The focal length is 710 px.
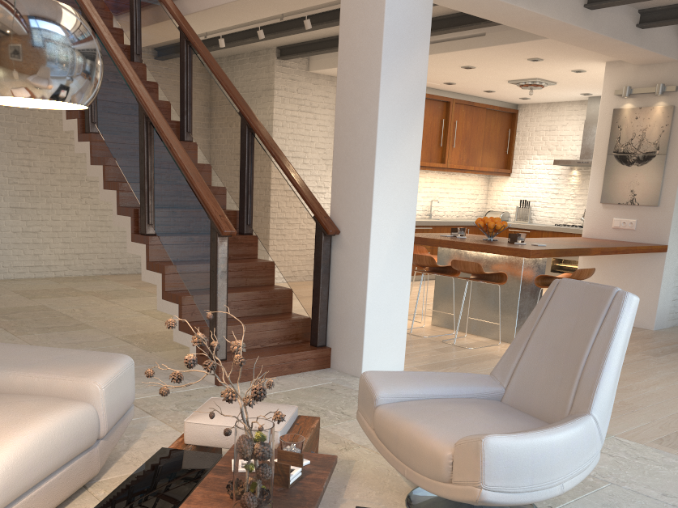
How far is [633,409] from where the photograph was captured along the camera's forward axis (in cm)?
466

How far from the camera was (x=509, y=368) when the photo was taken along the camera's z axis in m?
3.28

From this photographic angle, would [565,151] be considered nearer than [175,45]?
No

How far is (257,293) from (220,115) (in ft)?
5.67

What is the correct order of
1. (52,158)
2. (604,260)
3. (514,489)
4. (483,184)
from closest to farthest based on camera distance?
1. (514,489)
2. (604,260)
3. (52,158)
4. (483,184)

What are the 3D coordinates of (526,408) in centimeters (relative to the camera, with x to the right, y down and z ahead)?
(85, 70, 314)

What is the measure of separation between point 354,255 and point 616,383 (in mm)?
2513

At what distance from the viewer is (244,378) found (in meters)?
4.81

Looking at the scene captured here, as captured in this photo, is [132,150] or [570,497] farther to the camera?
[132,150]

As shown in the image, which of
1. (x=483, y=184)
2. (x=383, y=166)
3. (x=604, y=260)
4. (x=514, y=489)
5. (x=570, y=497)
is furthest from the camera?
(x=483, y=184)

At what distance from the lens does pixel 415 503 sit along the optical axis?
297 cm

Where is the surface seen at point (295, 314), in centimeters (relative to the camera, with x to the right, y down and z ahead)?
(-35, 48, 560)

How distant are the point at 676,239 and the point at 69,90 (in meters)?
7.50

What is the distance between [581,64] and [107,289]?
607cm

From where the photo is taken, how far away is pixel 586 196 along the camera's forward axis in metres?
11.3

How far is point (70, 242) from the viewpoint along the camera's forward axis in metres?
9.47

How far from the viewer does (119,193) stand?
5.69 m

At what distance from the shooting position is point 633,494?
3.25 meters

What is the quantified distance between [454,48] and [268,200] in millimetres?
3377

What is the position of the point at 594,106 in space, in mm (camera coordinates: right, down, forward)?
(3753, -2126, 10930)

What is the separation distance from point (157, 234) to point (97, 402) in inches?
97.6

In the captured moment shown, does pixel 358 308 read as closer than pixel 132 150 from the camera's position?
Yes

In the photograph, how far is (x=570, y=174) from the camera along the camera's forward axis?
11541 mm
